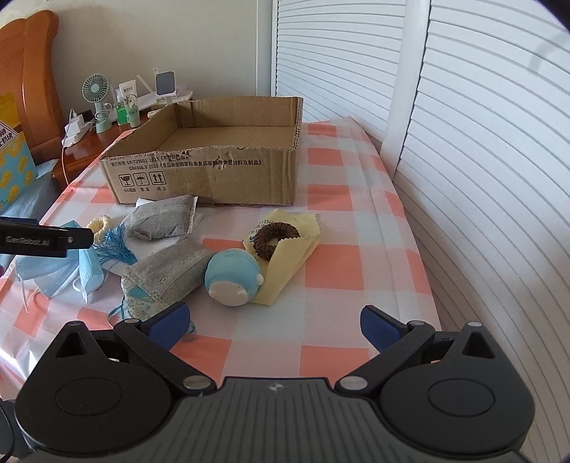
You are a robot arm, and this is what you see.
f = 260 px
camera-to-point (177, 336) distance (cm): 11.0
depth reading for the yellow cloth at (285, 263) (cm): 24.0
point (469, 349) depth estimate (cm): 7.0
